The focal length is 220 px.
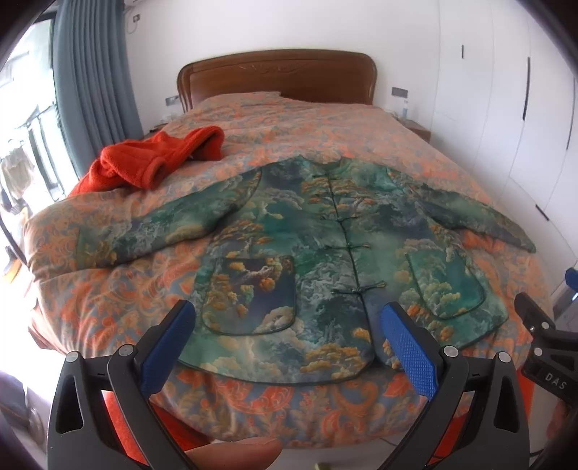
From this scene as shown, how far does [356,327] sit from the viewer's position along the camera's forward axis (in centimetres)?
26.0

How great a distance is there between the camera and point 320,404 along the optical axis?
0.221 meters

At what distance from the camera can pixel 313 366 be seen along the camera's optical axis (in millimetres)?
233

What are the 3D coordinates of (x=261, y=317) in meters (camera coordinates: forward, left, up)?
(0.287, 0.033, -0.103)

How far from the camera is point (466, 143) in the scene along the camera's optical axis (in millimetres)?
1318

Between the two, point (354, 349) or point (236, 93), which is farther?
point (236, 93)

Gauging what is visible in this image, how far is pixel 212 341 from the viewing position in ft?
0.864

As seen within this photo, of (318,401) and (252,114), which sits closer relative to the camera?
(318,401)

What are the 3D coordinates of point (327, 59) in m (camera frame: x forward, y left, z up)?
(1.492, -0.363, 1.612)

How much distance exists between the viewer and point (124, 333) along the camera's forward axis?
258 millimetres

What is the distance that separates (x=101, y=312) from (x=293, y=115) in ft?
4.918

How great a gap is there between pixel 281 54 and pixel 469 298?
2156 millimetres

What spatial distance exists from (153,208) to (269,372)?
1.684 feet

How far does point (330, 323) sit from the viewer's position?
0.270 m

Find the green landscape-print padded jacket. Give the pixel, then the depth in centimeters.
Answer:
(289,231), 41.8 centimeters

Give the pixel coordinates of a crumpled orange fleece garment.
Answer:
[152,159]

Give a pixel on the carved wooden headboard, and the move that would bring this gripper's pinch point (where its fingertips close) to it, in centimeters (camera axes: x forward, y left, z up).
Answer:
(278, 78), offset (148.6, 6.8, 148.2)

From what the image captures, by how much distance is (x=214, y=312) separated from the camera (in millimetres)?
295

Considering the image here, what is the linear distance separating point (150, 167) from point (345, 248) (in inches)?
25.20

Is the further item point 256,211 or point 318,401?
point 256,211
